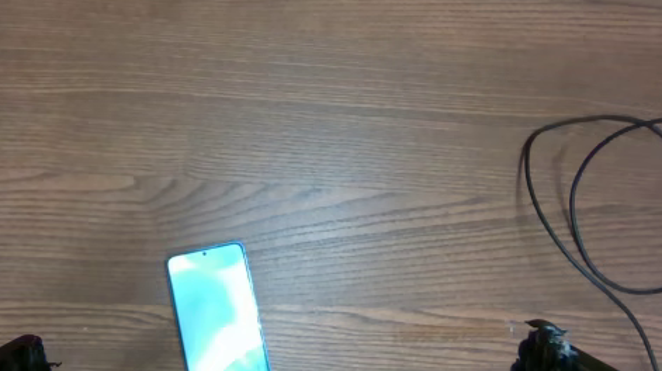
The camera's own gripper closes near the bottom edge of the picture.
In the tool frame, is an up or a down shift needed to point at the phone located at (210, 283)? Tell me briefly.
Shift down.

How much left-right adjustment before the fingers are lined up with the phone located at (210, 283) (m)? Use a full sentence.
The off-center distance of the phone located at (210, 283) from the gripper centerline is 0.057 meters to the left.

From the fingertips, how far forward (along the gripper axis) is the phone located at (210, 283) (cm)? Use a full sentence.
The forward distance from the fingertips along the gripper's axis to the phone located at (210, 283) is 28.3 centimeters.

